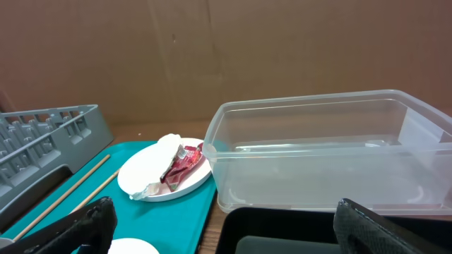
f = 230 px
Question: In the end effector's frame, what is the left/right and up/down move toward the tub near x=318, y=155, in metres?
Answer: right 0.110 m; down 0.072 m

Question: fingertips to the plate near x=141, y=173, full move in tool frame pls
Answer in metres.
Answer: left 0.154 m; down 0.184 m; forward 0.277 m

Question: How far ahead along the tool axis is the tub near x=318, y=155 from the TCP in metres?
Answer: 0.159 m

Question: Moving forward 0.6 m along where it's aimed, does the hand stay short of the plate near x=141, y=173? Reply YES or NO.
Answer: NO

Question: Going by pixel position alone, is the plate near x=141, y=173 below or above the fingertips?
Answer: above

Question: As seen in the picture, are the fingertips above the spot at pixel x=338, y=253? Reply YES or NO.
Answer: YES

